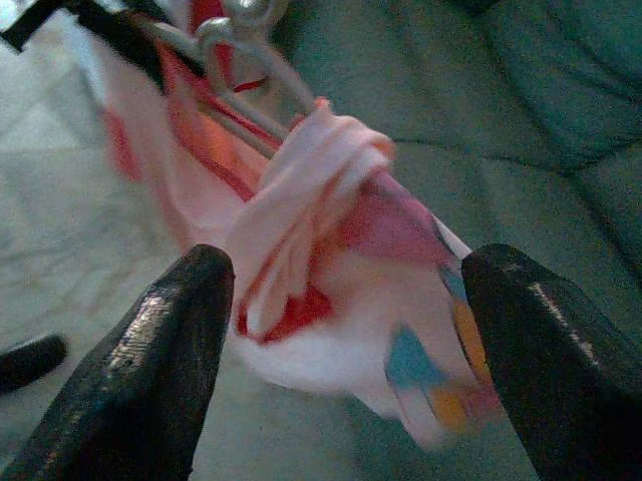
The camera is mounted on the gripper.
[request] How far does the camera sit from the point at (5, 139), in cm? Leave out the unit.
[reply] 85.7
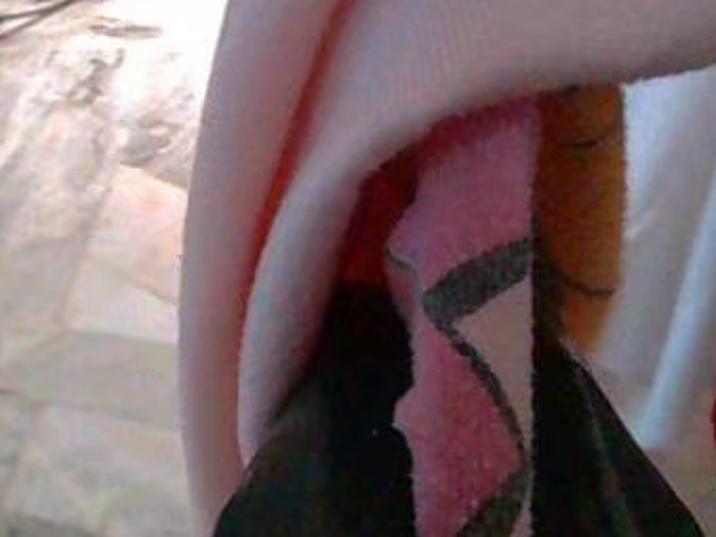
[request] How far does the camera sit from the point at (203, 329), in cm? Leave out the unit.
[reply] 8.4
